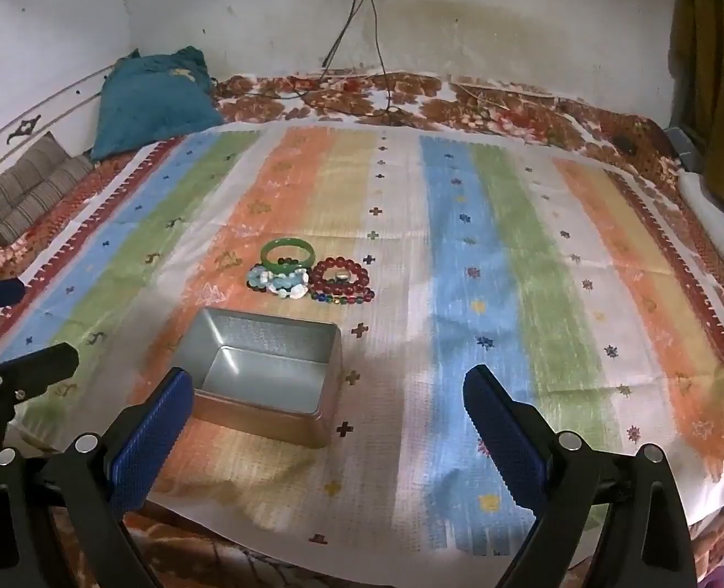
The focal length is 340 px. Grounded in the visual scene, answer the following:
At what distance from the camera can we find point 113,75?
0.762m

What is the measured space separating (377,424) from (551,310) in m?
0.271

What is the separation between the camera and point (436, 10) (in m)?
0.763

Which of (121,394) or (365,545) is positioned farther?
(121,394)

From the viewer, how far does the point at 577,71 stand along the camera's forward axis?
79.4cm

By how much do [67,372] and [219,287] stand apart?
0.988ft

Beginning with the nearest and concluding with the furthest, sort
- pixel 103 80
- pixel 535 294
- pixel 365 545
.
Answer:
pixel 365 545, pixel 535 294, pixel 103 80

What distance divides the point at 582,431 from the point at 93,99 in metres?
1.473

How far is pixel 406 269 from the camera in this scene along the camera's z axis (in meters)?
0.437

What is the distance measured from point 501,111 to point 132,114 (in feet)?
3.454

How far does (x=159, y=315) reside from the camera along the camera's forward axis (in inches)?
14.51

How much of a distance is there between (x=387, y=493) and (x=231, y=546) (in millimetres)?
131

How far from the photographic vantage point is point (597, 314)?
0.389 metres

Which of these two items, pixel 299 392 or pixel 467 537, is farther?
pixel 299 392

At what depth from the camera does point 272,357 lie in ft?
1.116

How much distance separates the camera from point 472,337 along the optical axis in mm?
365

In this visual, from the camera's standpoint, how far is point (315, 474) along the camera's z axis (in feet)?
0.851

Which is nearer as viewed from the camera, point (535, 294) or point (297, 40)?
point (535, 294)

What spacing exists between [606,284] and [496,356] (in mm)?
257

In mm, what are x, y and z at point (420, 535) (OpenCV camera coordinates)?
(48, 182, 206)

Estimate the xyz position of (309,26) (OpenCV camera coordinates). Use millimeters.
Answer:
(-153, -871, 849)

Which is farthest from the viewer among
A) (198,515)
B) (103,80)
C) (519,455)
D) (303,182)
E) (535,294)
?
(103,80)

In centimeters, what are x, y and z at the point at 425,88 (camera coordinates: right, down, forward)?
(20.3, -61.5, 87.9)
